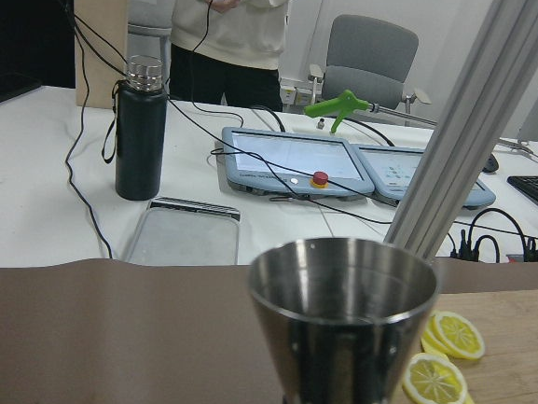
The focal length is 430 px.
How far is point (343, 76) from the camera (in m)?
2.152
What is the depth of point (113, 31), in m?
0.871
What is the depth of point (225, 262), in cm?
58.6
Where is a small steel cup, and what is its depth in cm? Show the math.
Pixel: (318, 331)
Endpoints: (260, 321), (423, 321)
Apparent span = 423 − 260 = 163 px
Actual span ≈ 7.7 cm
Distance from the camera = focal length × actual span ÷ apparent span = 430 × 7.7 ÷ 163 = 20.3 cm
